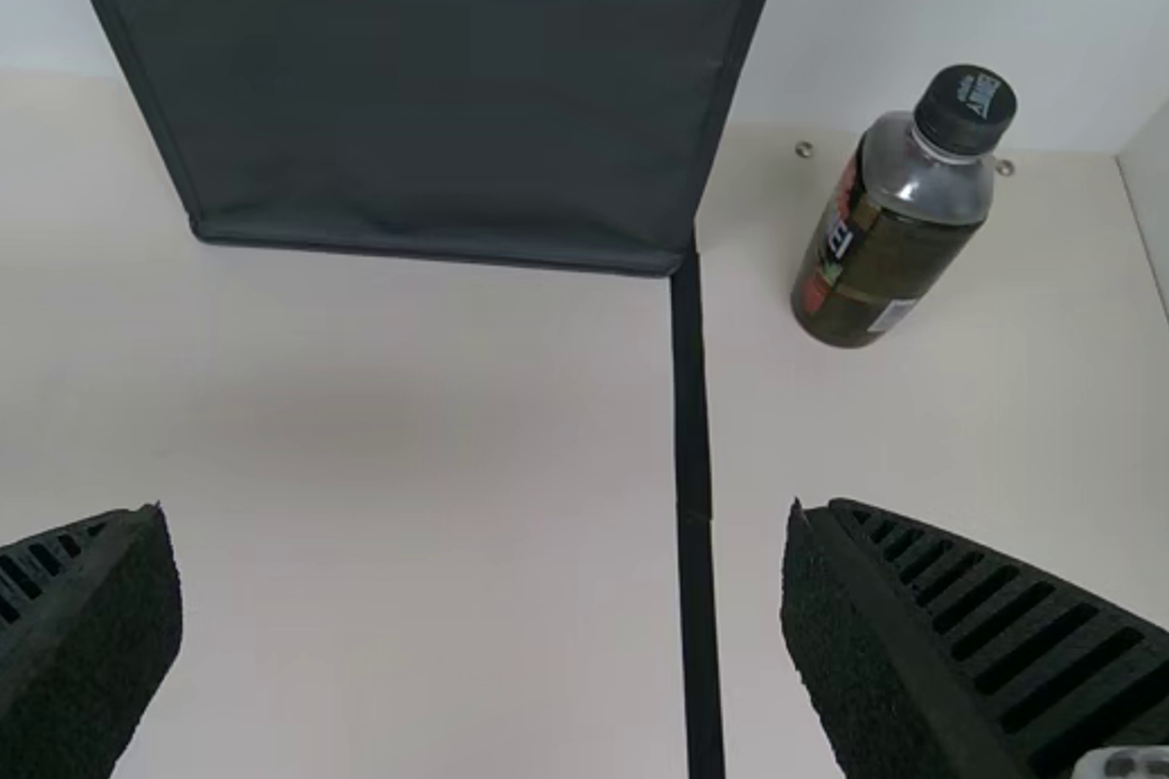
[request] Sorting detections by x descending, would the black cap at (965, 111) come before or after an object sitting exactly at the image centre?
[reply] before
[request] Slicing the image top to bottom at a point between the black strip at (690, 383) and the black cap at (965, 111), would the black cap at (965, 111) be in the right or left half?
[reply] right
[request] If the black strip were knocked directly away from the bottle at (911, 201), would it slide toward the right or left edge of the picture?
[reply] left
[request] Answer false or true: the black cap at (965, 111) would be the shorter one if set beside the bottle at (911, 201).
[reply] true
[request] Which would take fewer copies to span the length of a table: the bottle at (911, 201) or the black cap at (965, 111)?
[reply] the bottle
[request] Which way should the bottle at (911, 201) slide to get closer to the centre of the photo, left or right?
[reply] left
